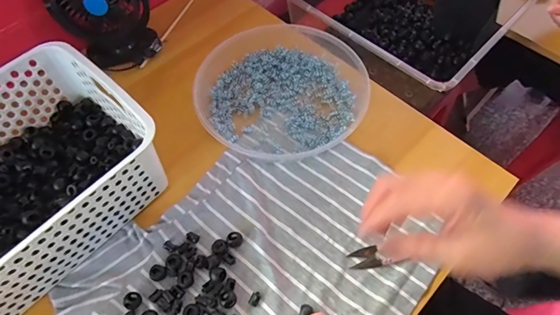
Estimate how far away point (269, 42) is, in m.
0.476
